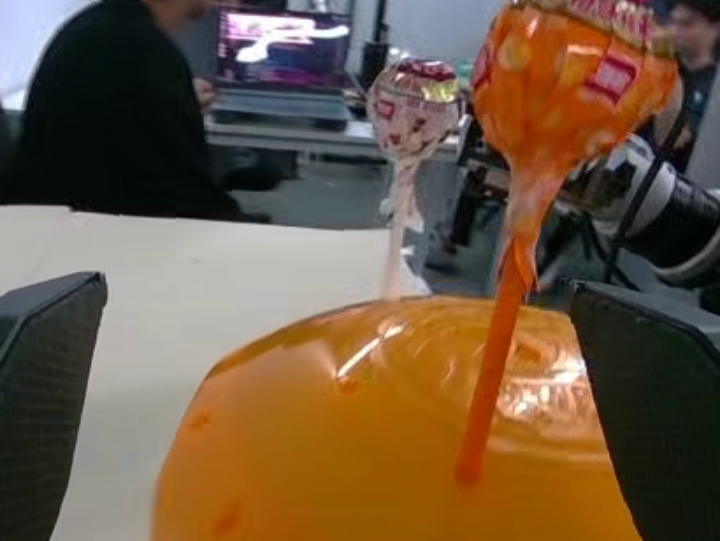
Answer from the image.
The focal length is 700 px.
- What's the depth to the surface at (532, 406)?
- 13.1 cm
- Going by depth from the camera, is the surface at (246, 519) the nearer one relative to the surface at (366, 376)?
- yes
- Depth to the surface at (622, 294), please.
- 10.0 cm
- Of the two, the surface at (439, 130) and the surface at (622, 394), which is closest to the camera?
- the surface at (622, 394)
